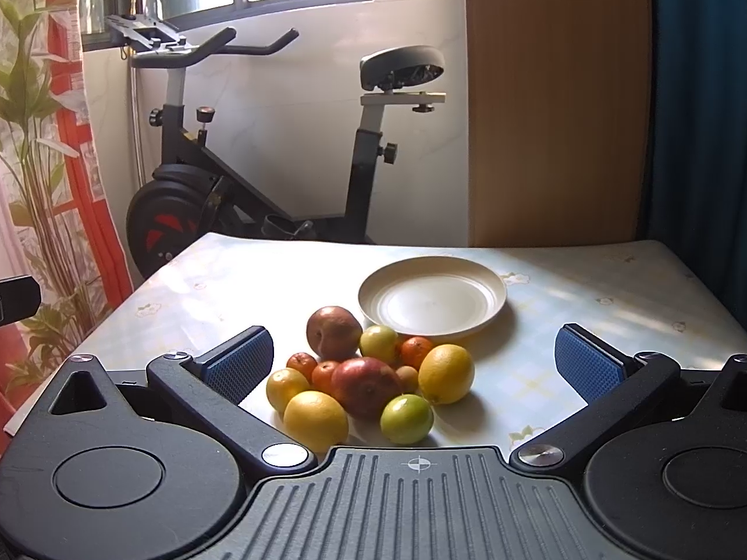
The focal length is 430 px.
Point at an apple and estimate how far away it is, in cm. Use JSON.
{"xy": [332, 330], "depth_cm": 46.1}
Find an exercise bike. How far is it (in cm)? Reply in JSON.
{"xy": [193, 196], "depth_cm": 111.4}
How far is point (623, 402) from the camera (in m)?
0.072
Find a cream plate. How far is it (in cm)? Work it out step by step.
Location: (429, 296)
Endpoints: (358, 298), (505, 298)
Size in the image = 505 - 358 = 147 px
Actual size: about 19.4 cm
Distance from the camera = focal length * actual size / size in the image = 430 * 19.4 / 147 = 56.7 cm
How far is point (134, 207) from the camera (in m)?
1.147
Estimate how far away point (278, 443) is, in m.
0.062
